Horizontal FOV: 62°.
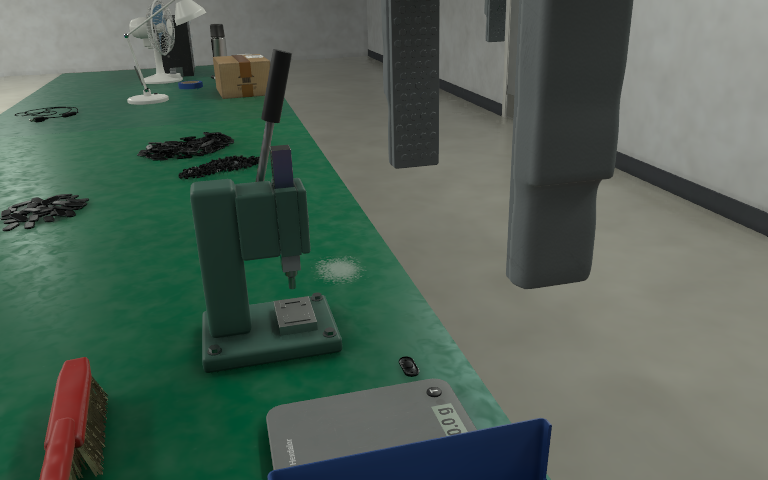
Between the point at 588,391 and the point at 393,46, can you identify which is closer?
the point at 393,46

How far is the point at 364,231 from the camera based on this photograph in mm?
1300

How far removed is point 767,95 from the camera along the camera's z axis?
3041 millimetres

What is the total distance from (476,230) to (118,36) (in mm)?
8344

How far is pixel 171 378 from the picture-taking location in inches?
32.87

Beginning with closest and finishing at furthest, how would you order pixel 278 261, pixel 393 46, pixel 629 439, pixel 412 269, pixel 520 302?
1. pixel 393 46
2. pixel 278 261
3. pixel 629 439
4. pixel 520 302
5. pixel 412 269

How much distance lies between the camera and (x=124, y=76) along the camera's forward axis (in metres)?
3.57

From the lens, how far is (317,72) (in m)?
9.01

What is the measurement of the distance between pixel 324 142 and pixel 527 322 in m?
3.12

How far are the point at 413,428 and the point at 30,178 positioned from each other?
4.788 ft

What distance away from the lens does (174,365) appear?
33.98 inches

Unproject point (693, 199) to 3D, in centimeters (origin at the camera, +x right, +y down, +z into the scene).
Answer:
(172.4, -22.6, 359.3)

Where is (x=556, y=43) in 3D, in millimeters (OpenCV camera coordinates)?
(37, -42, 137)

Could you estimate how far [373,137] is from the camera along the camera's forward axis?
207.57 inches

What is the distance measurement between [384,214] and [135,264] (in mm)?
2432

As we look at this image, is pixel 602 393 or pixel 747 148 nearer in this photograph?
pixel 602 393

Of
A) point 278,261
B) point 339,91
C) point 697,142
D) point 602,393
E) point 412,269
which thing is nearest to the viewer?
point 278,261

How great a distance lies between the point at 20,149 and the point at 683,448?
2159 mm

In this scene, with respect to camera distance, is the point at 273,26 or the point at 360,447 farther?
the point at 273,26

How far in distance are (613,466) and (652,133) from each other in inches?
106.52

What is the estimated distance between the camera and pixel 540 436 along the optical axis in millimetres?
551

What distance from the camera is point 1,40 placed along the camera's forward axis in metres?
9.32

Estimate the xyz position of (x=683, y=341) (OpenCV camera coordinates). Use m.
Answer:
(1.053, 0.357, 2.267)
